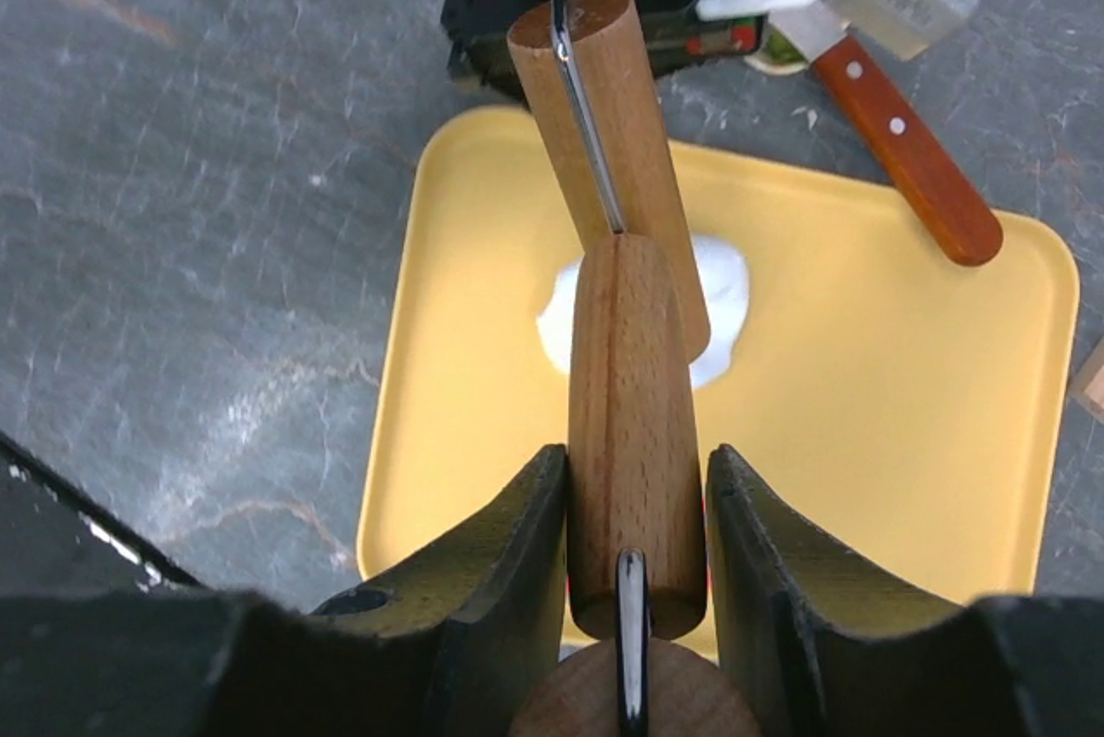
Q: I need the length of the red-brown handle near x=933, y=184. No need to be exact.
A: ~11 centimetres
